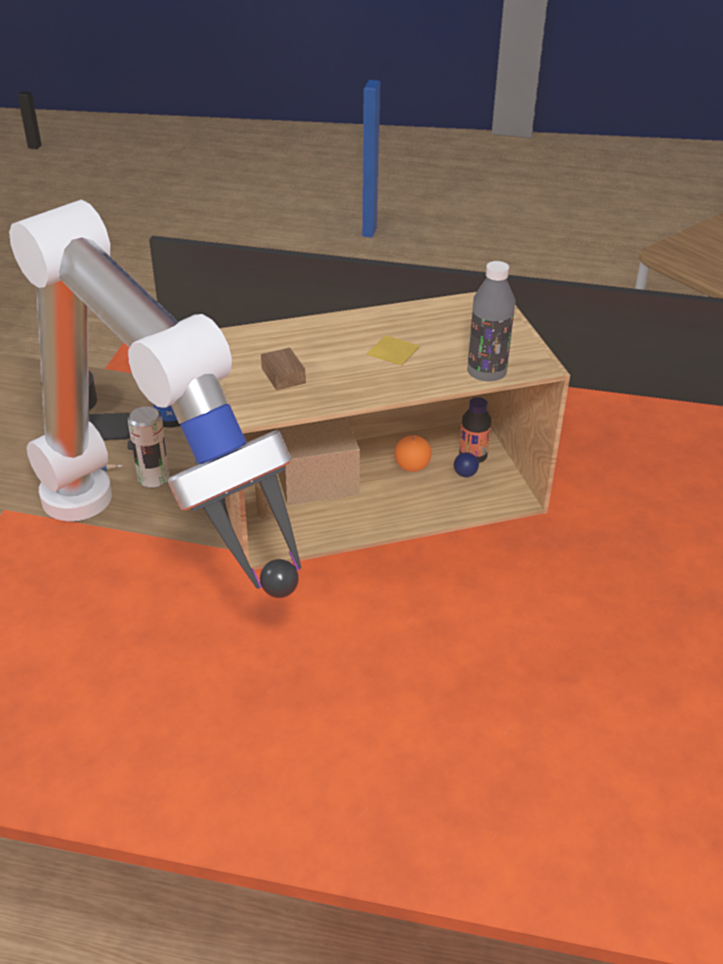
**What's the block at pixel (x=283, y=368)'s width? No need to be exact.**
5 centimetres

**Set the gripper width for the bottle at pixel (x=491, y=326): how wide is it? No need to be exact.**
6 centimetres

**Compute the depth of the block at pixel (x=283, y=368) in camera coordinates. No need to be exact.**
150 centimetres

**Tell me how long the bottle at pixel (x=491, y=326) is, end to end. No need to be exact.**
18 centimetres

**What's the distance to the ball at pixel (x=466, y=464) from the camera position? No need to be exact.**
174 centimetres

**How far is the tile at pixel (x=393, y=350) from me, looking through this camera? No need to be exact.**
158 centimetres

